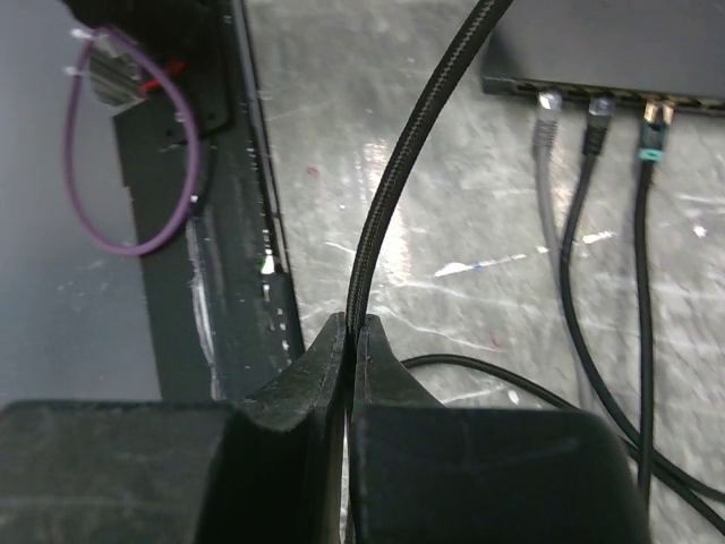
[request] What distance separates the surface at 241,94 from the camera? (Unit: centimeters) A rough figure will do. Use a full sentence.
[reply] The camera sees the surface at 241,94 at a depth of 35 cm.
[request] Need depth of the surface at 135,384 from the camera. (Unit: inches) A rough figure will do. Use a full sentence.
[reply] From where the picture was taken, the surface at 135,384 is about 14 in away.
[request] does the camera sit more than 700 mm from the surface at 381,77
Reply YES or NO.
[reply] NO
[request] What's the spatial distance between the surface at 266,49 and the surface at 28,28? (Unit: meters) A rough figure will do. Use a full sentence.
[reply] The actual distance between the surface at 266,49 and the surface at 28,28 is close to 0.27 m.
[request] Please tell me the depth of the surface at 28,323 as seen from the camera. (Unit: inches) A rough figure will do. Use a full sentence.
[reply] The distance between the lens and the surface at 28,323 is 16 in.
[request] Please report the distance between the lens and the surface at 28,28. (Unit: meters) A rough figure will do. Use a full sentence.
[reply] Along the camera's viewing axis, the surface at 28,28 is 0.43 m out.
